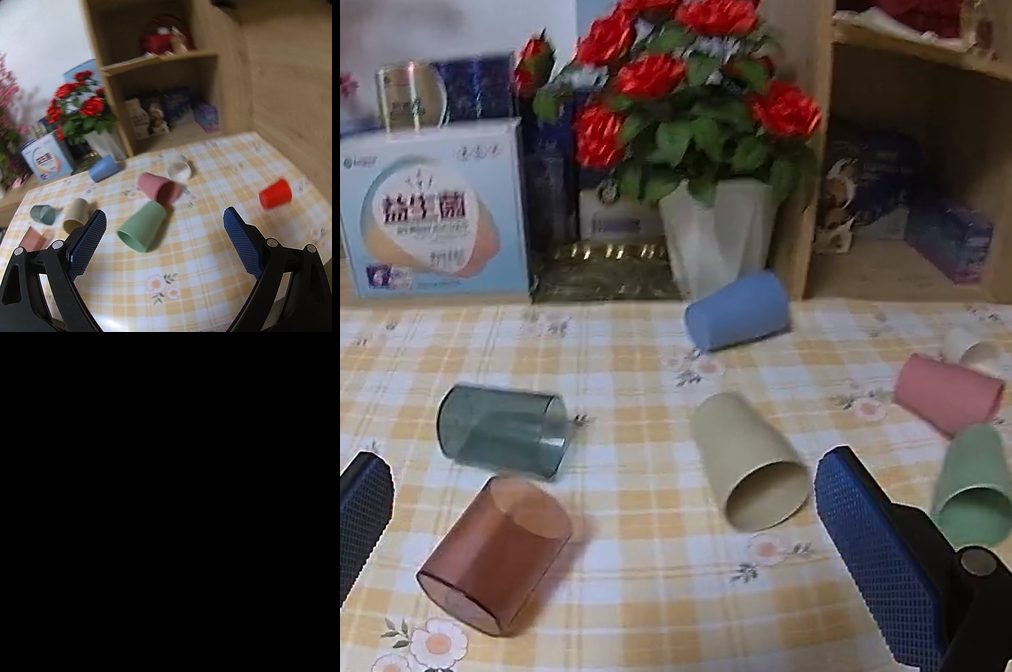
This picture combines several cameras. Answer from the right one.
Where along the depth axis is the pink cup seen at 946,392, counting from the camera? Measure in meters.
0.415
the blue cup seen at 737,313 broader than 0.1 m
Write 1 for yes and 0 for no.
0
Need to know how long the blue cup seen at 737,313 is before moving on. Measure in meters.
0.122
